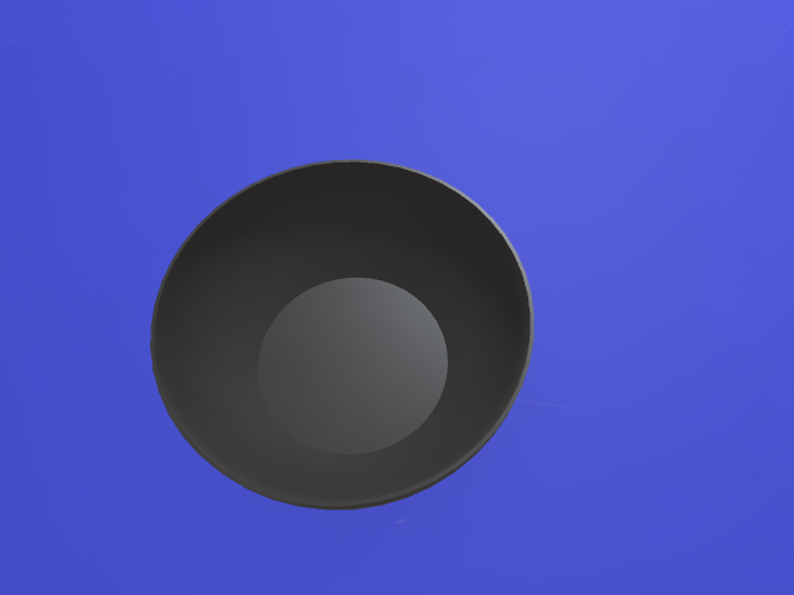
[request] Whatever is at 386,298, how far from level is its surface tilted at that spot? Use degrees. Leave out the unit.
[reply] 0
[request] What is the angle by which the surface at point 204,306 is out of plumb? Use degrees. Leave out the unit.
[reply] 29
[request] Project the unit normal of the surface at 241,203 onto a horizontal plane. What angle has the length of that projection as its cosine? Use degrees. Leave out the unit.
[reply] 4
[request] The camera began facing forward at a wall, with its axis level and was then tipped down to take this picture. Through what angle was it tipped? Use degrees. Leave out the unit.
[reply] 62
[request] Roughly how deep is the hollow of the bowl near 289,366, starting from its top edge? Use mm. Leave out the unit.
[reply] 53
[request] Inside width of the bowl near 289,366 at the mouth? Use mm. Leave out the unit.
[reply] 149
